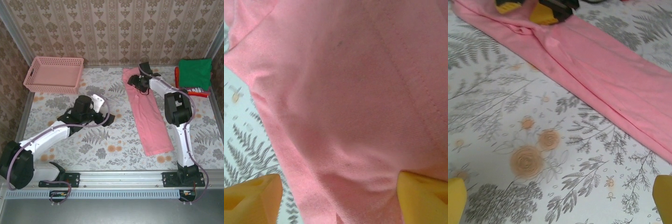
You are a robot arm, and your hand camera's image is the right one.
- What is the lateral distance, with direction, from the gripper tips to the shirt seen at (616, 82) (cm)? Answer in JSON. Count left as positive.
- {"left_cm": -10.1}
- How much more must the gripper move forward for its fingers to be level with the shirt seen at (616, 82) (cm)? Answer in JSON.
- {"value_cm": 24.3}
